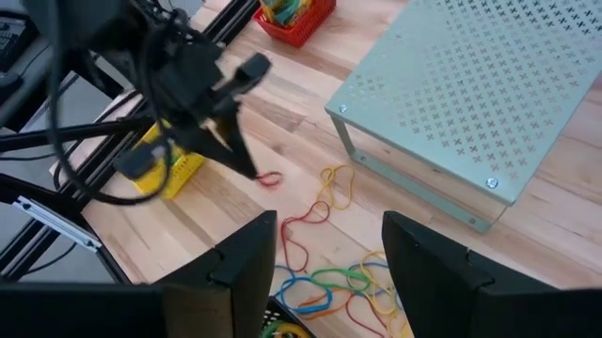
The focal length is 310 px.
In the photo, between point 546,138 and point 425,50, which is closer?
point 546,138

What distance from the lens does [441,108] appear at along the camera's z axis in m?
0.32

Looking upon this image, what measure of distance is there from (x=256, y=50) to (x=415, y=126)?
1.473ft

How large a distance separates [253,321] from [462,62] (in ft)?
1.16

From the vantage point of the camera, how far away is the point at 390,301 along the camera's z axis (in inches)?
14.91

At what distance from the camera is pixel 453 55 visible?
33.8cm

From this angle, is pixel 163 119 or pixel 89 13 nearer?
pixel 89 13

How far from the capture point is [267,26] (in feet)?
1.98

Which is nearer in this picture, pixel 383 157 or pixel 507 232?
pixel 507 232

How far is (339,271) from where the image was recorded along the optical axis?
0.41 m

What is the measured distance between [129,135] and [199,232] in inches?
11.47

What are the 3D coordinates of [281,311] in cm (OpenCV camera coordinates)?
(-2.4, 17.5, 37.8)

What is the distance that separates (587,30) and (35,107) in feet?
3.57

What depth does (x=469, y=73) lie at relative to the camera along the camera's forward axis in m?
0.32

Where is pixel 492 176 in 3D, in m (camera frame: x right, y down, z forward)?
(0.173, 0.005, 0.273)

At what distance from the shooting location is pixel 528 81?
0.982 feet

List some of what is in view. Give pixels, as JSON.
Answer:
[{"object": "thin red band", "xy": [270, 178]}]

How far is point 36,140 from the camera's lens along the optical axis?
49.4cm
